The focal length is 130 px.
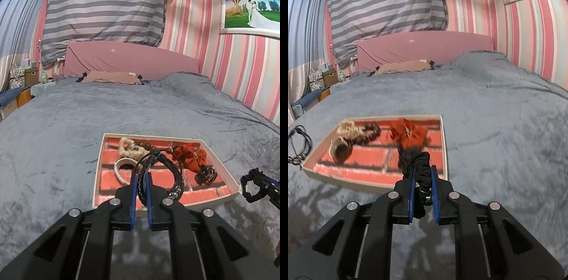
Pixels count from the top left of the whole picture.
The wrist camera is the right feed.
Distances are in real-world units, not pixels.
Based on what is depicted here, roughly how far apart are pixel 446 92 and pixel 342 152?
0.558 m

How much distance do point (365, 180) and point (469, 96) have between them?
56.6 centimetres

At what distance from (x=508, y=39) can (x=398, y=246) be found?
1.973 m

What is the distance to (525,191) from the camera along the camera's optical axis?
0.190 m

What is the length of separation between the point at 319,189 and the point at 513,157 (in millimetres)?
439

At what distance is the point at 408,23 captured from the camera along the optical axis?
1.305m

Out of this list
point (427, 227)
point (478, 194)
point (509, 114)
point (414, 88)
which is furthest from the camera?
point (414, 88)

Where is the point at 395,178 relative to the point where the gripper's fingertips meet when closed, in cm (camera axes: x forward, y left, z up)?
(11.5, 5.8, -4.0)

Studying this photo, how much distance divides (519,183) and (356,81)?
4.866 feet

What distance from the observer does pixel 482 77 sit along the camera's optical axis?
0.787m

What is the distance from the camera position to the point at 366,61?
5.056 feet

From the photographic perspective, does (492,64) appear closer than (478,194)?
No

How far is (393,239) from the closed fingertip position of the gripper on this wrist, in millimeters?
122

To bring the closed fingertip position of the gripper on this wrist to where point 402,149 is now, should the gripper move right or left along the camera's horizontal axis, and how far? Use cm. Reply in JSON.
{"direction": "left", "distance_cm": 4.5}

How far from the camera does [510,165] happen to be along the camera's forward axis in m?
0.244

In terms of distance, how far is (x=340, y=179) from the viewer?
19.5 centimetres

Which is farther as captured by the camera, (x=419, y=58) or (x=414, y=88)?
(x=419, y=58)

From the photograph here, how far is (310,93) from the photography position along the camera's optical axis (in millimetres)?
1272

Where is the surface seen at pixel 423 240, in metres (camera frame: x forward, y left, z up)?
(0.151, 0.004, -0.144)

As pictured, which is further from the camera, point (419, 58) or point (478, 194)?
point (419, 58)

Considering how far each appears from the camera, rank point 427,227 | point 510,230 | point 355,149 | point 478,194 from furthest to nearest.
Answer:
point 355,149 → point 478,194 → point 427,227 → point 510,230

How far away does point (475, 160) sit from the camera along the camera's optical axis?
0.896 feet

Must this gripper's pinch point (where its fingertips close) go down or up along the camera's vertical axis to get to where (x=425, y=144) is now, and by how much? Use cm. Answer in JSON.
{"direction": "up", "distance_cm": 2.3}

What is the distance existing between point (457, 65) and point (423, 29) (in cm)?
80.5

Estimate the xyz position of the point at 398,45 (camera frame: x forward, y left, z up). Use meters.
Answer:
(1.459, 0.391, 1.303)

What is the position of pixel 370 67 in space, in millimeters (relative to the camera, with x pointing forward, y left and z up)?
(1584, 821, 1053)

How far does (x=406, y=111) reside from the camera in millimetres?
490
